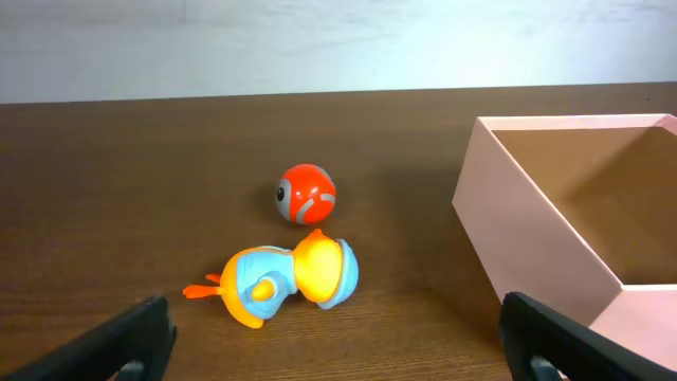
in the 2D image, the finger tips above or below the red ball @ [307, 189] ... Below.
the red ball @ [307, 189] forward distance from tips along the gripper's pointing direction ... 20.9 cm.
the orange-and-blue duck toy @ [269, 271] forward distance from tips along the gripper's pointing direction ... 11.8 cm.
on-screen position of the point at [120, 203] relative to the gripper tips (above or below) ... Above.
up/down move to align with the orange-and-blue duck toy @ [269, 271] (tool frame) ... 8.2 cm down.
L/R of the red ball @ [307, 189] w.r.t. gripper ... Left.
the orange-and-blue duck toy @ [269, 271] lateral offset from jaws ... 4.9 cm left.
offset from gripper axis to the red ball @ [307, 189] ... 3.0 cm left, 6.3 cm down.
